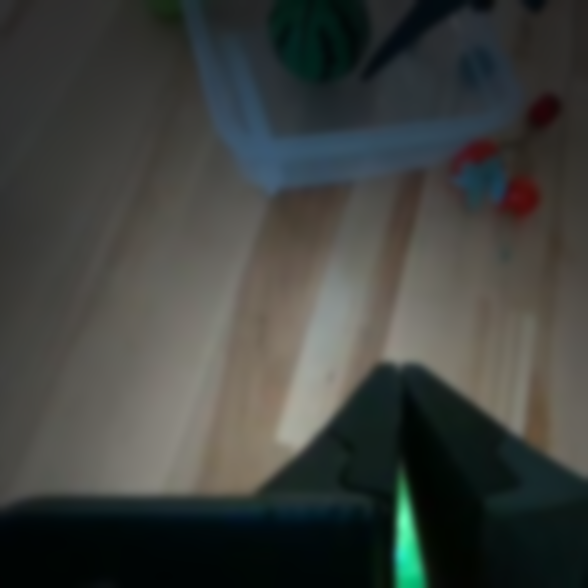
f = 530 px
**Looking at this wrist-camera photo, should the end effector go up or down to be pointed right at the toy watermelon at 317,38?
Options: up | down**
up

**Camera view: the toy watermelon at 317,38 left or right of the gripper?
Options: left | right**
left

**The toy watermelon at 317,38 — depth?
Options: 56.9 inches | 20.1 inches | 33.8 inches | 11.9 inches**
11.9 inches

